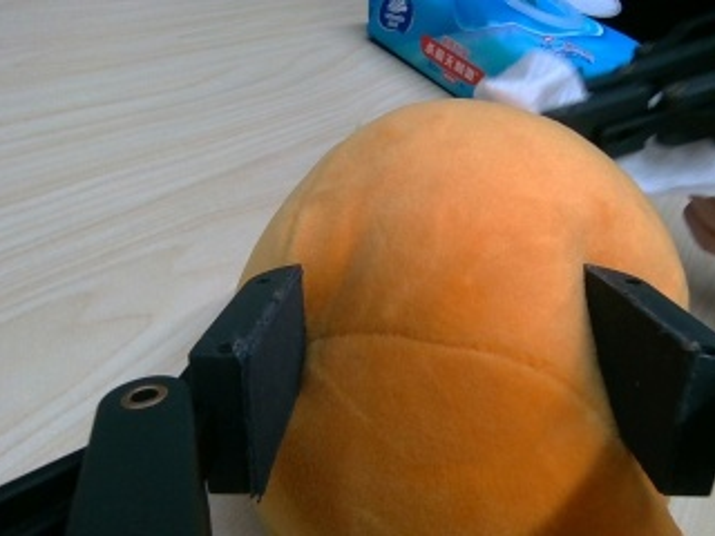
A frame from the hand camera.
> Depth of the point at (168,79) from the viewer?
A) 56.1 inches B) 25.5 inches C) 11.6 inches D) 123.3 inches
C
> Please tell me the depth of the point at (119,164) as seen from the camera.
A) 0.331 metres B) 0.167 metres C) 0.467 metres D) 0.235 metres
D
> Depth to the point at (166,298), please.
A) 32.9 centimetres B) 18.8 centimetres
B
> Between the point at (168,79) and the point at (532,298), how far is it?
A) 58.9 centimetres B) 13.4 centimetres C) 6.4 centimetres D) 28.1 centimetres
D
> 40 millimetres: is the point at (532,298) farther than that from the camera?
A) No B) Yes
B
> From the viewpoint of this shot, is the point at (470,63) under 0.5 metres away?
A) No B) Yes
B
